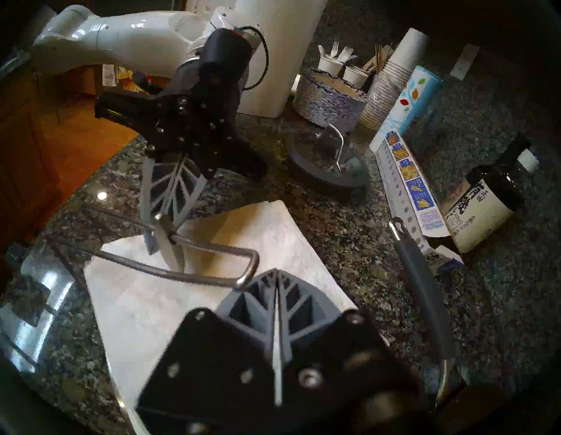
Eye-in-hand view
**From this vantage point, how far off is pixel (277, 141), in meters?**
0.407m

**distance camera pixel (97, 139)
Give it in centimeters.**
153.7cm

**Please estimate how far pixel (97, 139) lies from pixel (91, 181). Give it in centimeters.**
191.7cm

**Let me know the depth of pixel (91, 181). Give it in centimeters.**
22.7cm

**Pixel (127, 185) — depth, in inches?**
9.4in

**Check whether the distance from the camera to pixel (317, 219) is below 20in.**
yes

